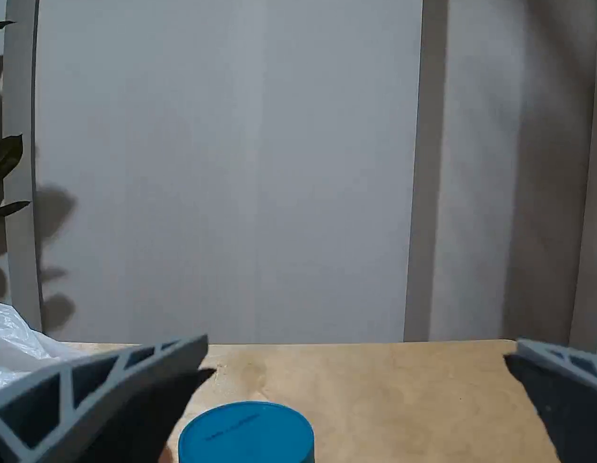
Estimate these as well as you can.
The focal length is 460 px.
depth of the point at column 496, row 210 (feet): 5.6
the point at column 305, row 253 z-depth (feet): 5.0
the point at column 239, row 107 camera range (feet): 5.3
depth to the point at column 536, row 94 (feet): 5.4
